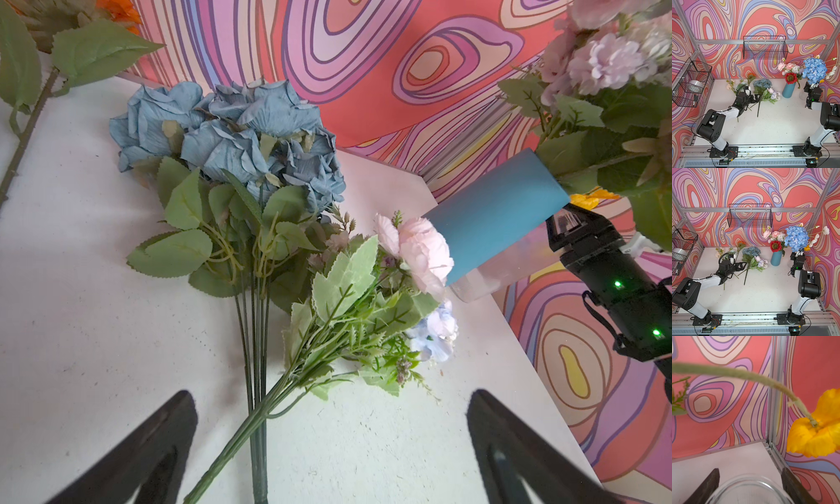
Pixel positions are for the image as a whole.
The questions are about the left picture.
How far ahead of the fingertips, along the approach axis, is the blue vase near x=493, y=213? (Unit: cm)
Approximately 23.4 centimeters.
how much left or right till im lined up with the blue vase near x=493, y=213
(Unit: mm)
Something like 184 millimeters to the right.
